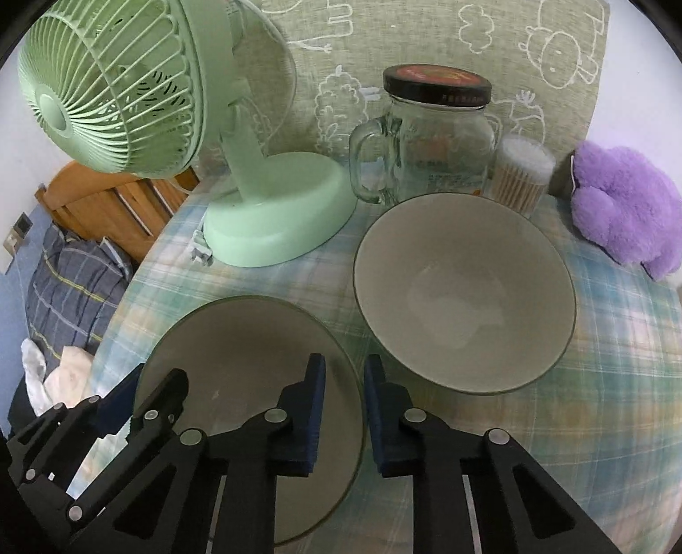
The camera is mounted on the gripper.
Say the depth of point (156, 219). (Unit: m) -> Approx. 0.497 meters
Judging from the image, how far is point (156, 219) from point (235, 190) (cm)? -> Approx. 36.0 centimeters
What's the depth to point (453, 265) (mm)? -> Approx. 170 millimeters
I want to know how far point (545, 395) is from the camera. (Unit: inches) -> Approx. 5.6 inches
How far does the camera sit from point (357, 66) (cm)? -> Approx. 22.3 centimeters
